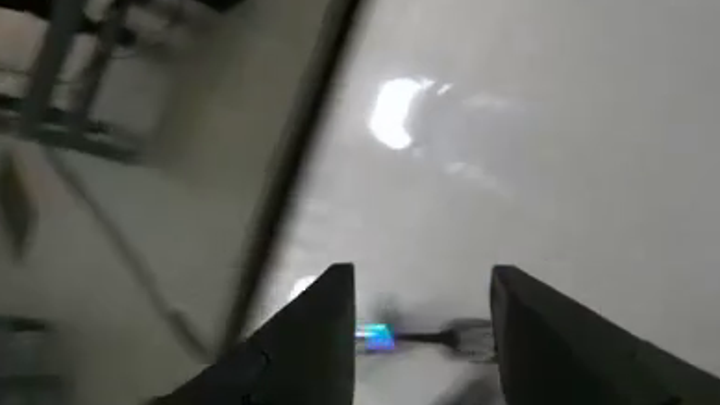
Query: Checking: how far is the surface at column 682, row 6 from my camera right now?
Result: Approx. 11.9 in
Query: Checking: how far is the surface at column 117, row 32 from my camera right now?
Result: Approx. 111.9 in
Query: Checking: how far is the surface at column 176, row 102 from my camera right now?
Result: Approx. 107.5 in
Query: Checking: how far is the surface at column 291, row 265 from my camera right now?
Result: Approx. 19.5 in
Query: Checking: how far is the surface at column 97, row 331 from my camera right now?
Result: Approx. 113.1 in
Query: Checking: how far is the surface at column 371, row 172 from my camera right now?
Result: Approx. 17.7 in
